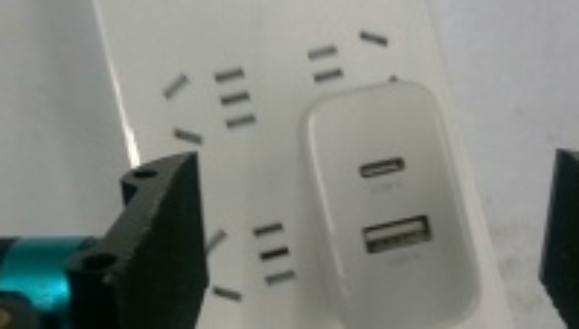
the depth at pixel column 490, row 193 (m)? 0.193 m.
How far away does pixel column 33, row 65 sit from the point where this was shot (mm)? 203 mm.
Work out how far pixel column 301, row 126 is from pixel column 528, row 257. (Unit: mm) 83 mm.
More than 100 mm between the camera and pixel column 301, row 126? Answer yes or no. Yes.
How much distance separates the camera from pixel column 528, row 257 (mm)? 189 mm.
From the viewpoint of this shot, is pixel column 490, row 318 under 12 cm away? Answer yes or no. No.
